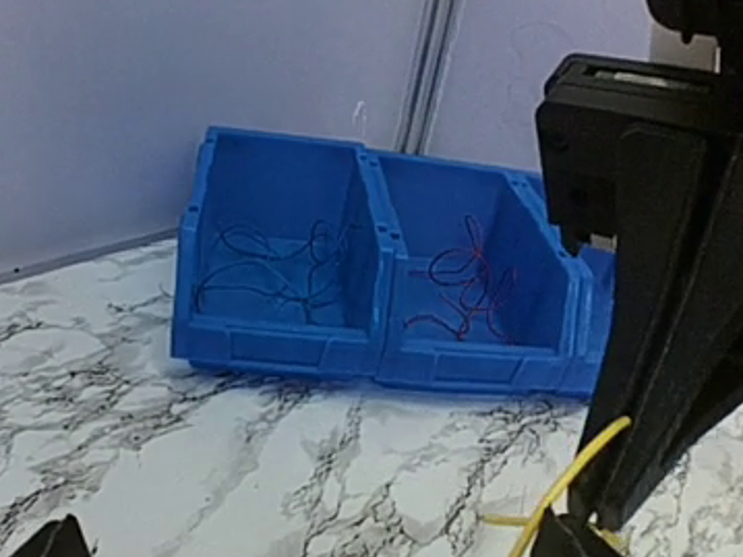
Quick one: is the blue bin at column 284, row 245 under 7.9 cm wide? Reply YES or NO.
NO
